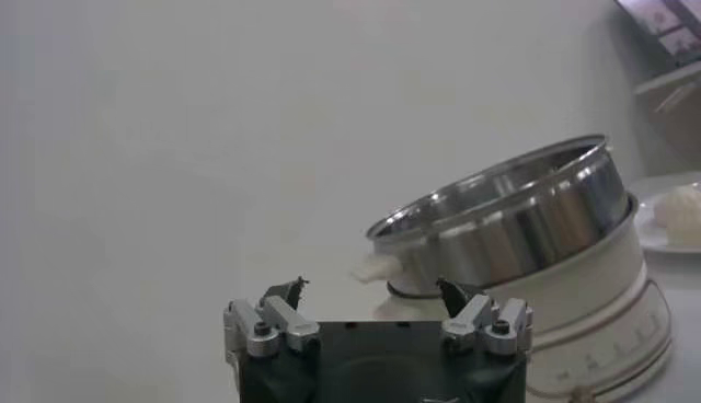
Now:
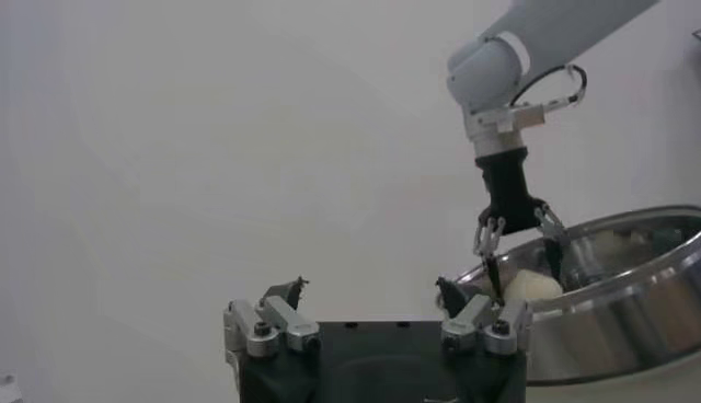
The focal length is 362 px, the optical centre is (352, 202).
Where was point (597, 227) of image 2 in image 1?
[515, 164]
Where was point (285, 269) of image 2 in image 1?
[218, 216]
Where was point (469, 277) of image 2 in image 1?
[401, 214]
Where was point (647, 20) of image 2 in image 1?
out of view
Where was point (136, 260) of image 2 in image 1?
[47, 208]
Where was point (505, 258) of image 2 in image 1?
[436, 198]
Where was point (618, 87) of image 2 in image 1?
[543, 42]
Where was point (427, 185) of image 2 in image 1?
[364, 131]
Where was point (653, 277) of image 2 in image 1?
[552, 189]
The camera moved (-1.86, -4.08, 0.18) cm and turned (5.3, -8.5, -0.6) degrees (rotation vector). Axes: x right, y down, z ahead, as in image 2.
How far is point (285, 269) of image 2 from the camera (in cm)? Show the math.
In image 1: (218, 216)
Lens distortion: small
Corrected for the turn = (218, 216) rotated by (-5.3, 8.5, 0.6) degrees = (275, 247)
Shift in y = 247 - 269 = -22 px
Pixels from centre = 247 - 202 = 45 px
Depth = (focal length * move down - pixels from centre * move ahead) / shift = (362 * (-4.08) - 45 * 0.18) / (-22) = (-1476.96 - 8.1) / (-22) = -1485.06 / (-22) = 67.5 cm
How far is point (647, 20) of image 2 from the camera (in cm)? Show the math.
In image 1: out of view, so can't triangulate
Depth ~ 87.6 cm
